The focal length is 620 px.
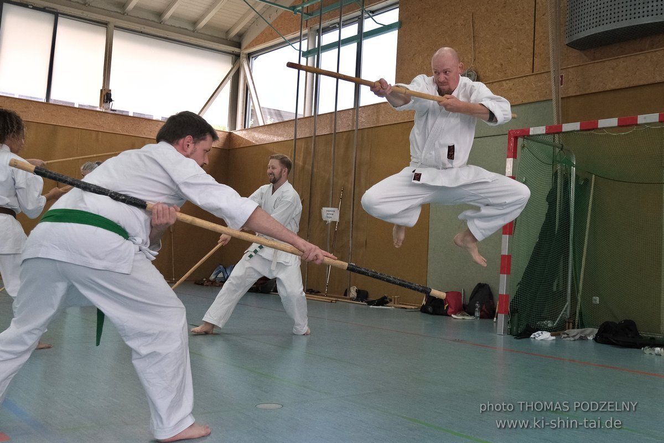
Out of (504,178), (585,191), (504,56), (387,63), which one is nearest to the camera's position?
(504,178)

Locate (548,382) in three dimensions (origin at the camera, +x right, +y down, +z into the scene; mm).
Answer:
(1529, 1135, 4352)

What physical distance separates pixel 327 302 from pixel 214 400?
22.8 ft

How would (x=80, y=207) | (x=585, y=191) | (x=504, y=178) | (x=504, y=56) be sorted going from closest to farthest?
(x=80, y=207) < (x=504, y=178) < (x=585, y=191) < (x=504, y=56)

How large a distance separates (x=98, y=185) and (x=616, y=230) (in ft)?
21.7

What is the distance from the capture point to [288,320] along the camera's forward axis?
24.6 feet

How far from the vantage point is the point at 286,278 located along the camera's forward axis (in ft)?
20.0

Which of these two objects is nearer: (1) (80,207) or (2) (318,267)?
(1) (80,207)

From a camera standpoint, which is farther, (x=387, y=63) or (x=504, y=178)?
(x=387, y=63)

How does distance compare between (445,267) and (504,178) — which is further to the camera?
(445,267)

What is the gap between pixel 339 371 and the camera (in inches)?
174

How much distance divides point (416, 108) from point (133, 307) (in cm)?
266

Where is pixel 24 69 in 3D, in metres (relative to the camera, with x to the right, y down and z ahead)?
(-6.01, -2.96, 12.03)

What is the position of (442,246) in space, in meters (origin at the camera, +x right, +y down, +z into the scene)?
(1.76, 0.39, 9.80)

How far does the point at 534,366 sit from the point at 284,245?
2.81 meters

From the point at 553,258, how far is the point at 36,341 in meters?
6.23

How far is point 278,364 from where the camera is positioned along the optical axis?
4.57m

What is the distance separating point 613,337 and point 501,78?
14.1 feet

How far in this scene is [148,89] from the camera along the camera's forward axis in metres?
13.6

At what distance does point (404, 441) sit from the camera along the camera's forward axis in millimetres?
2822

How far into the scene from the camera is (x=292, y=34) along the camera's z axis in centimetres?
1322

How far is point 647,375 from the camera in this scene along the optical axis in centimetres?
482

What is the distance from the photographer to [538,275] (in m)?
7.42
